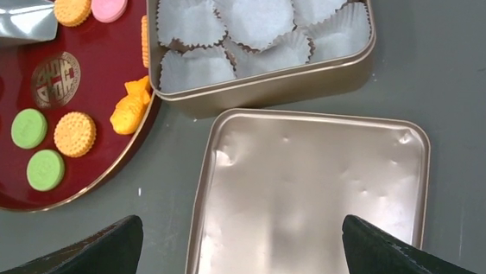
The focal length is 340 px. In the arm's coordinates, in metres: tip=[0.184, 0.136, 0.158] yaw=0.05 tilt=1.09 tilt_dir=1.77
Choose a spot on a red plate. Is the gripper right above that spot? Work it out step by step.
Red plate: at (4, 170)
Spot straight below the gripper: (291, 234)
Error right in the image ≈ -0.323 m
Error up in the image ≈ 0.071 m
Image right, in the arm's axes = (cos(yaw), sin(yaw)) = (cos(0.05), sin(0.05)) = (0.999, 0.050)
Image up, in the arm's axes = (-sin(yaw), cos(yaw)) = (-0.050, 0.999)
Move = error right × image right + error up × image up = -0.323 × (0.999, 0.050) + 0.071 × (-0.050, 0.999) = (-0.326, 0.055) m
New position = tip + move = (0.184, 0.136) + (-0.326, 0.055) = (-0.142, 0.191) m
Length of the move = √((-0.326)² + 0.055²) = 0.331 m
Lined up (within 0.02 m)? 0.331 ≥ 0.02, so no
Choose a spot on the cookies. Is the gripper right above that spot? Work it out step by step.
Cookies: at (74, 134)
Spot straight below the gripper: (291, 234)
Error right in the image ≈ -0.221 m
Error up in the image ≈ 0.102 m
Image right, in the arm's axes = (cos(yaw), sin(yaw)) = (cos(0.05), sin(0.05)) = (0.999, 0.050)
Image up, in the arm's axes = (-sin(yaw), cos(yaw)) = (-0.050, 0.999)
Move = error right × image right + error up × image up = -0.221 × (0.999, 0.050) + 0.102 × (-0.050, 0.999) = (-0.226, 0.091) m
New position = tip + move = (0.184, 0.136) + (-0.226, 0.091) = (-0.042, 0.227) m
Length of the move = √((-0.226)² + 0.091²) = 0.244 m
Lined up (within 0.02 m)? 0.244 ≥ 0.02, so no
